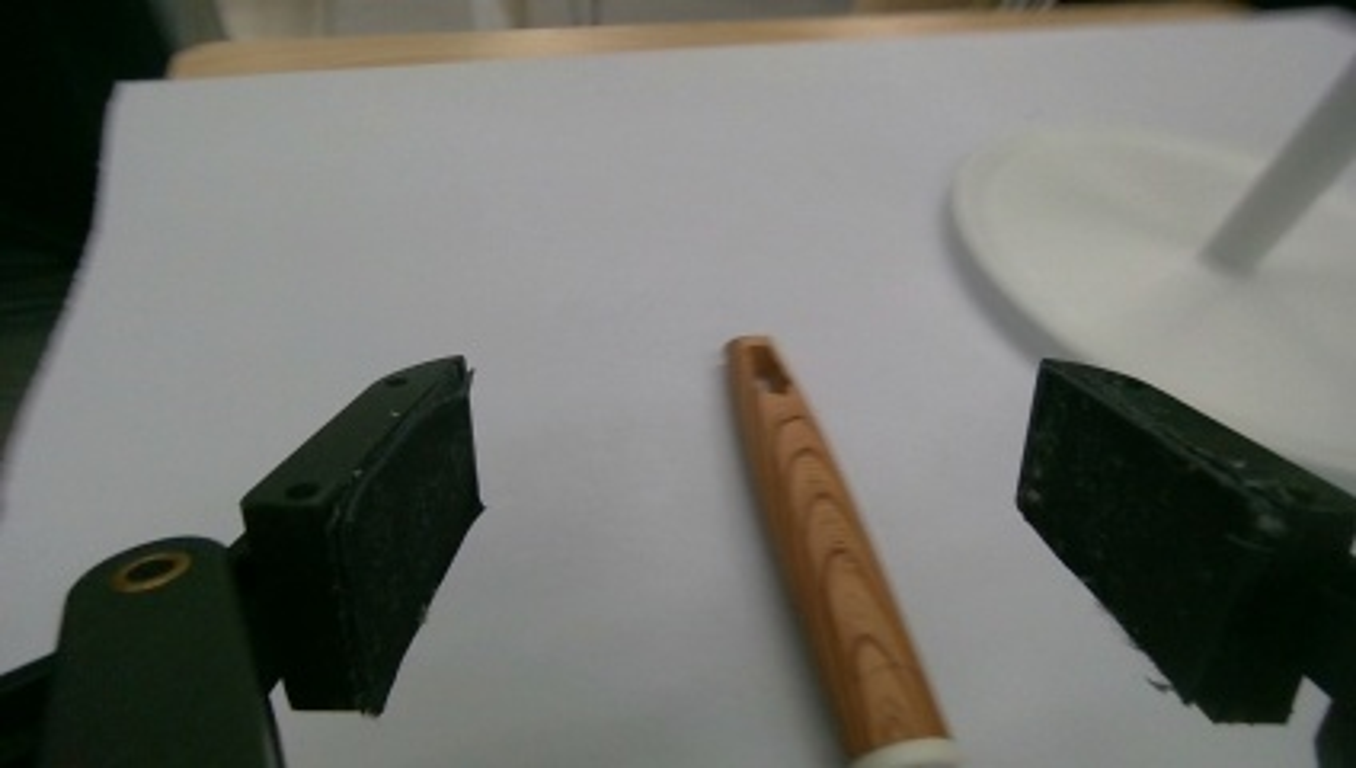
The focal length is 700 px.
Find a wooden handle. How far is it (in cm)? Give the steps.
Location: (823, 542)
Edge pixels: (782, 576), (871, 540)
Size in the image = √((871 - 782)² + (576 - 540)²) = 96 px
Actual size ≈ 2.2 cm
Depth = focal length × actual size / size in the image = 700 × 2.2 / 96 = 16.0 cm
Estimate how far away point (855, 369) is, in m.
0.222
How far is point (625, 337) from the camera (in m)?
0.223
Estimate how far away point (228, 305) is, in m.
0.220
